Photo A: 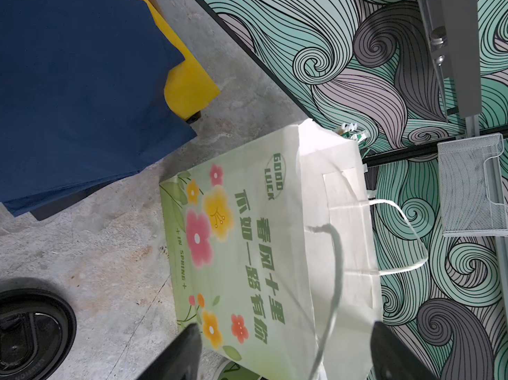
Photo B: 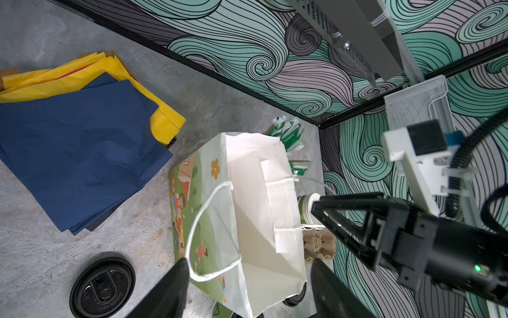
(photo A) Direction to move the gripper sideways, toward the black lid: left.
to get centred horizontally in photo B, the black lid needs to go right.
